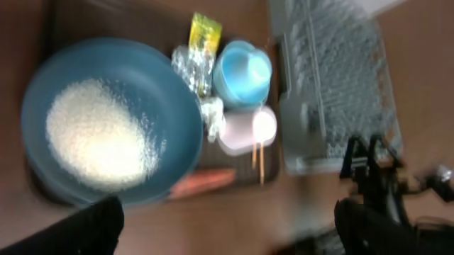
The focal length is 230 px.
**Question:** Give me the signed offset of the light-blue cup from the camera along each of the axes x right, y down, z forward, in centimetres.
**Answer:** (2.4, -9.8, 37.6)

